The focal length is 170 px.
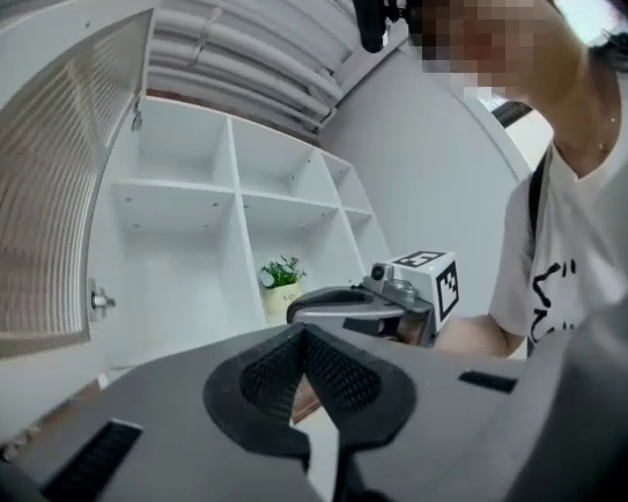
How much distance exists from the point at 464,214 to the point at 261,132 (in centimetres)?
109.1

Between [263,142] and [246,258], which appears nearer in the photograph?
[246,258]

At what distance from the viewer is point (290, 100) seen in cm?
105.2

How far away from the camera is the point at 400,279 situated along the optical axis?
20.3cm

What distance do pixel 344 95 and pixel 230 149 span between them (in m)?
1.379

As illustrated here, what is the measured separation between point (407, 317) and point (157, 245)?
594mm

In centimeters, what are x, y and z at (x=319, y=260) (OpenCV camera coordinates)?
(2.5, 4.2, 74.2)

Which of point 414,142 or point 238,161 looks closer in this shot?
point 238,161

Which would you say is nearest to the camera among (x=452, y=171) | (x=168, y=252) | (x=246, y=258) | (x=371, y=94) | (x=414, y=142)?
(x=246, y=258)

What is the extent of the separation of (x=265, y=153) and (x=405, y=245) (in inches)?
38.29

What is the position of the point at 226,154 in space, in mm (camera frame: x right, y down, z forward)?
(-250, -275, 420)

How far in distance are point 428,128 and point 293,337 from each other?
1329 mm

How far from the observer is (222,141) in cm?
45.4

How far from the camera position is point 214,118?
0.412m

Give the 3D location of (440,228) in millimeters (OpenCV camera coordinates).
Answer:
(740, -121, 908)

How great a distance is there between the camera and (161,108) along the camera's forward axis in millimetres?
295

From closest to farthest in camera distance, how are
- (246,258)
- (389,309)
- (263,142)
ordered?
(389,309)
(246,258)
(263,142)

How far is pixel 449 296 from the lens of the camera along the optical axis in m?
0.166

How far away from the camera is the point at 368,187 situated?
121.2cm

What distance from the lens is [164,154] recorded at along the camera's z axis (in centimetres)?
44.6

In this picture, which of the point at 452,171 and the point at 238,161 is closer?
the point at 238,161

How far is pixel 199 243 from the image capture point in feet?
1.586

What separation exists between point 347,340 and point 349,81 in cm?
173.4
